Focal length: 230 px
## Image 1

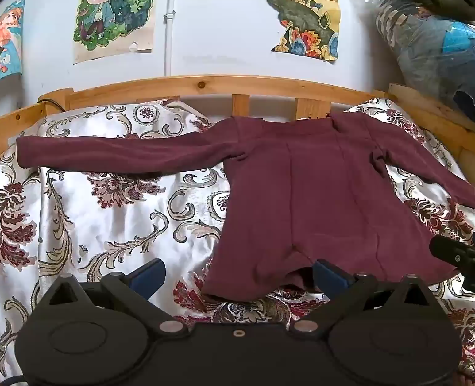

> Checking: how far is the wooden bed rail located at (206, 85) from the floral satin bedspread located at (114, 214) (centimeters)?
about 41.6 cm
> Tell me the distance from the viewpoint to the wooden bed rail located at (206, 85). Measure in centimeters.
about 55.1 cm
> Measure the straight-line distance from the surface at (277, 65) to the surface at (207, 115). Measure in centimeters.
about 26.8 cm
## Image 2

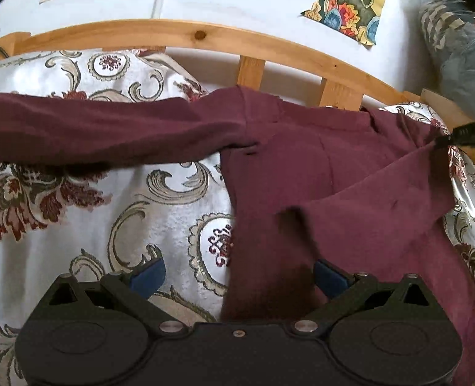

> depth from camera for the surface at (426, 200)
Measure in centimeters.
about 25.6 cm
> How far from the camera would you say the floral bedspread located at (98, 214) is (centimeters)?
about 16.1 cm
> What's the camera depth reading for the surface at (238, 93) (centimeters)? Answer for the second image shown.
about 35.2 cm
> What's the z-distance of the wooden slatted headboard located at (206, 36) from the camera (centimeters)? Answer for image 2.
about 33.6 cm
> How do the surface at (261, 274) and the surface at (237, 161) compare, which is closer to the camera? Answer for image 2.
the surface at (261, 274)
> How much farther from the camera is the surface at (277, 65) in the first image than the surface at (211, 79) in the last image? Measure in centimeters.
21.1 cm
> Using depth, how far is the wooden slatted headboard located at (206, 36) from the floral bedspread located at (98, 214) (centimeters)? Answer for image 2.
about 34.7 cm
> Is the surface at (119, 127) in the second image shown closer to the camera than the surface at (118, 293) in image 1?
no
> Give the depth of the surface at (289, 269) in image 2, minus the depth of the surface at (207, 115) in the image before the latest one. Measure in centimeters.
-46.0 cm
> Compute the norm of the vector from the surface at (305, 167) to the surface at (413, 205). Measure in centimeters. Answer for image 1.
about 23.9 cm
